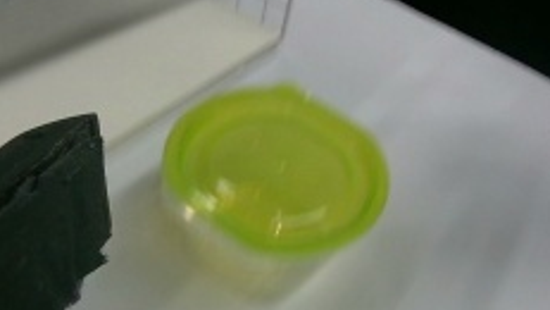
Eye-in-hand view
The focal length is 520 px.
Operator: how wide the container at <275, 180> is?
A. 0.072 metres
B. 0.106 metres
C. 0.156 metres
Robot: B
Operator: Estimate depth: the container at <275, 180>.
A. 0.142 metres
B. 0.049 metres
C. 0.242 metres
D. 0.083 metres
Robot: C
